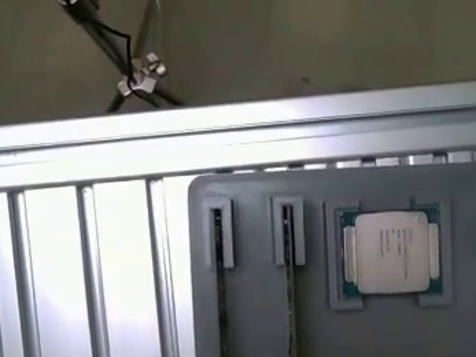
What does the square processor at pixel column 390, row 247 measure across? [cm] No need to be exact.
around 5 cm
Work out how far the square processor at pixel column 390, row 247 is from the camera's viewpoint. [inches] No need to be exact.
around 11 in
